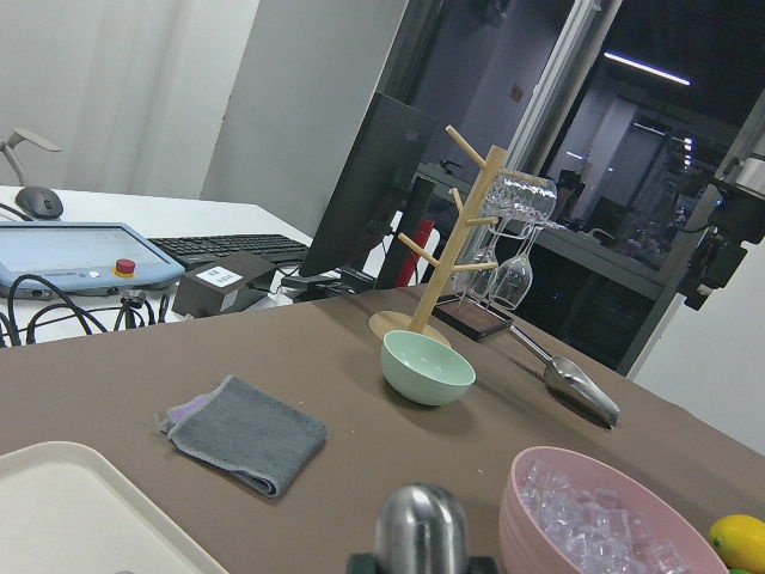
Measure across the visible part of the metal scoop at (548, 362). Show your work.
Actual span ≈ 24.1 cm
Opposite edges: (511, 325), (612, 427)
Apparent span = sqrt((612 - 511)^2 + (427 - 325)^2) = 144 px
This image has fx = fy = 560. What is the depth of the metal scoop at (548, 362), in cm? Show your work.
Distance = focal length * actual span / apparent span = 560 * 24.1 / 144 = 93.7 cm
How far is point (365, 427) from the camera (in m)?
0.631
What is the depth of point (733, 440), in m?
1.099
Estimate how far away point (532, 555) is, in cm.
42.1
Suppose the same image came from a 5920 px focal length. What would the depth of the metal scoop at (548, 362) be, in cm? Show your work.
Distance = focal length * actual span / apparent span = 5920 * 24.1 / 144 = 990.8 cm
